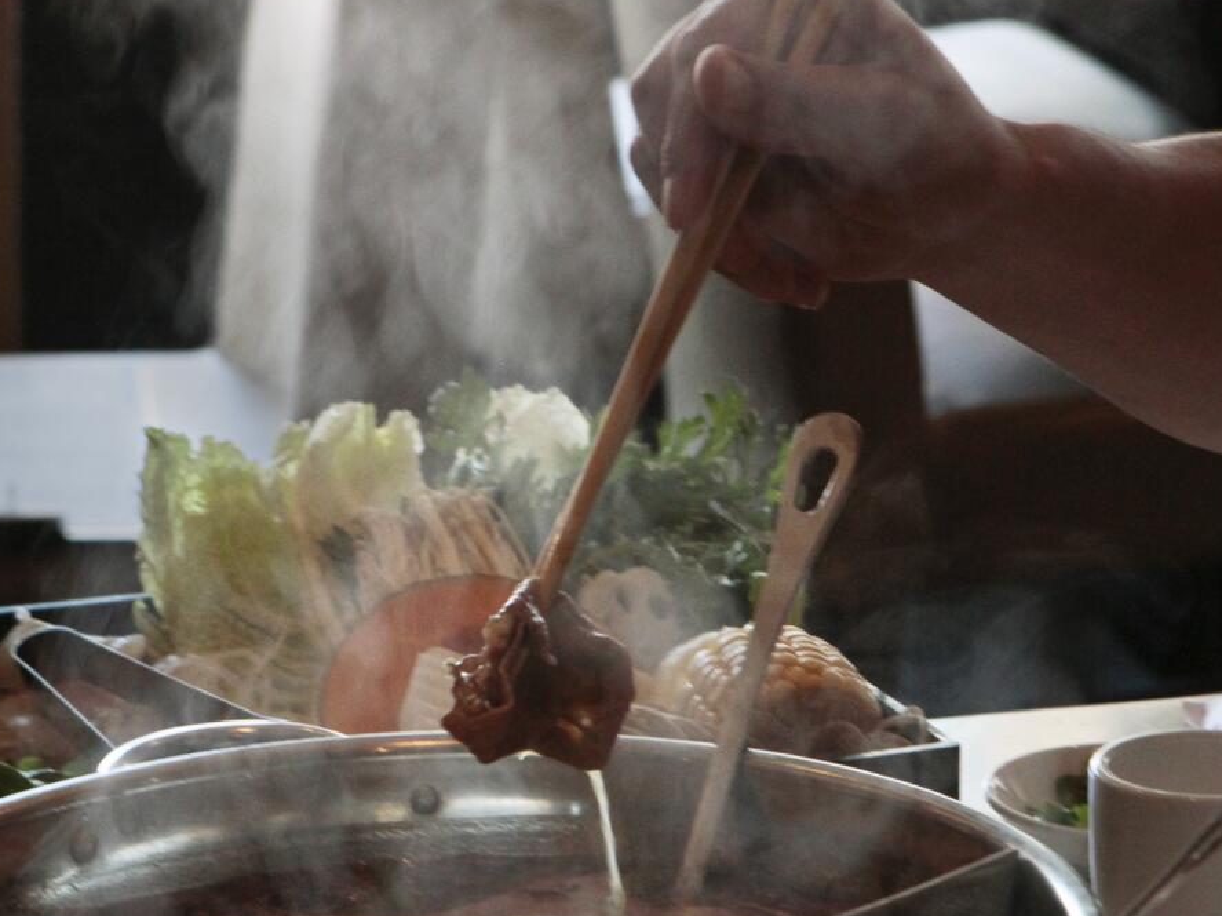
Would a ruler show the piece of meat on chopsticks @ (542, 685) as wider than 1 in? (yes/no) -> yes
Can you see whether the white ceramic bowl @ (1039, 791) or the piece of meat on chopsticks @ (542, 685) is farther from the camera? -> white ceramic bowl
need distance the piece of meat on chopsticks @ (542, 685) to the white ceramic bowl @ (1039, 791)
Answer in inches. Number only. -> 10.0
